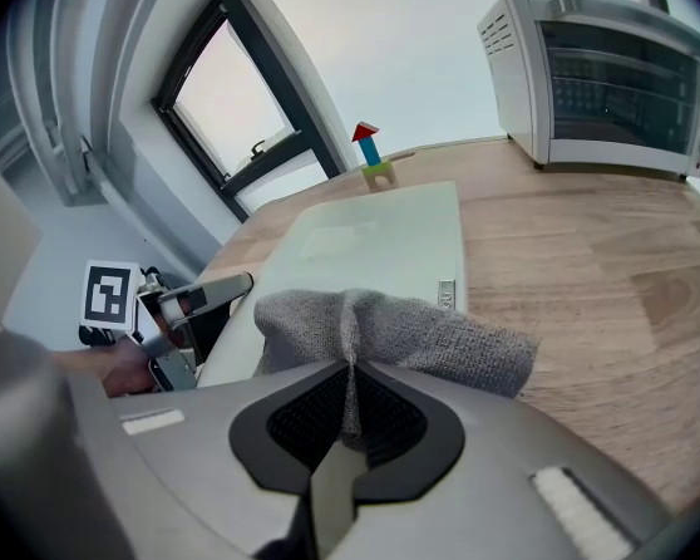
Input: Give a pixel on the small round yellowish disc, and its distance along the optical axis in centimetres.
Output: No small round yellowish disc in view.
